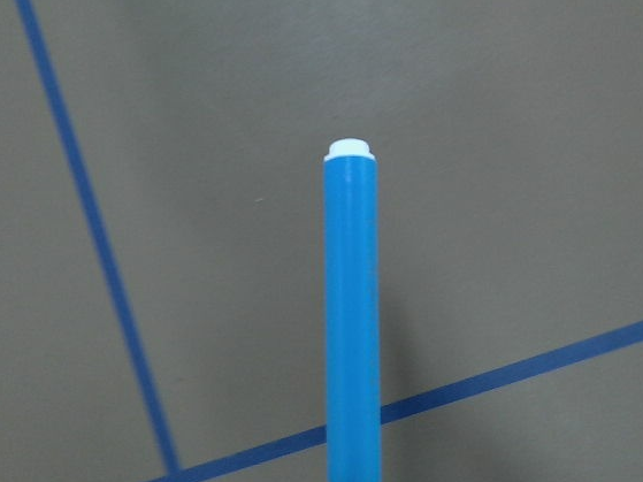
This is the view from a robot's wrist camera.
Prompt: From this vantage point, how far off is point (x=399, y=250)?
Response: 0.294 meters.

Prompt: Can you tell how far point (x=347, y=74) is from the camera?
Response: 0.297 meters.

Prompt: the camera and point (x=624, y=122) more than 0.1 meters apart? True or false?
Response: True.

